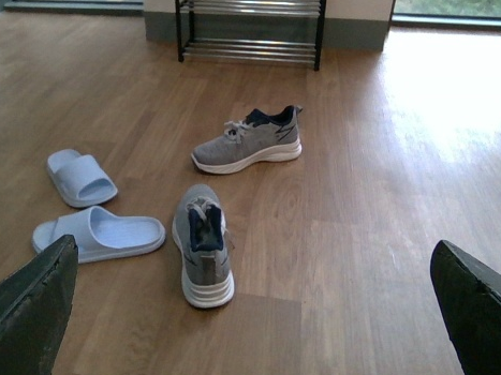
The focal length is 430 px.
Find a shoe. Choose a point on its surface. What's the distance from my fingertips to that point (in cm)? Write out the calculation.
Where the fingertips would meet: pixel (253, 251), depth ≈ 10.0 cm
Shoe: pixel (259, 138), depth ≈ 97.4 cm
Forward = object depth - fingertip depth = 97.4 - 10.0 = 87.4 cm
Right of the fingertips ≈ 8.0 cm
Down from the fingertips ≈ -6.0 cm
Straight-line distance = √(forward² + right² + down²) = √(87.4² + 8.0² + (-6.0)²) = 88.0 cm
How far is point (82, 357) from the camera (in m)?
0.616
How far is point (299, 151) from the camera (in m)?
1.023
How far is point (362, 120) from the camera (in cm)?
121.6
